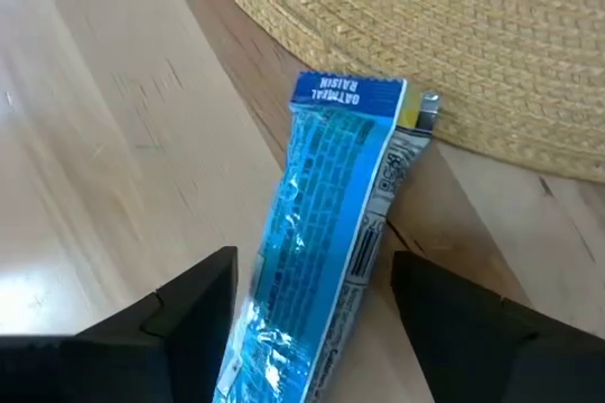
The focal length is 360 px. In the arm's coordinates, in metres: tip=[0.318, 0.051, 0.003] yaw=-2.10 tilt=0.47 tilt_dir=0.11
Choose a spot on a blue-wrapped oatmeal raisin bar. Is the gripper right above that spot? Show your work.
Blue-wrapped oatmeal raisin bar: at (328, 246)
Spot straight below the gripper: (324, 268)
Offset right in the image ≈ 0.004 m
Offset up in the image ≈ 0.008 m
Image right, in the arm's axes = (cos(yaw), sin(yaw)) = (cos(-2.10), sin(-2.10)) = (-0.505, -0.863)
Image up, in the arm's axes = (-sin(yaw), cos(yaw)) = (0.863, -0.505)
Move = offset right × image right + offset up × image up = 0.004 × (-0.505, -0.863) + 0.008 × (0.863, -0.505) = (0.005, -0.007) m
Goal = tip + move = (0.318, 0.051) + (0.005, -0.007) = (0.323, 0.044) m
Length of the move = √(0.005² + (-0.007)²) = 0.009 m
Lined up (within 0.02 m)? 0.009 < 0.02, so yes
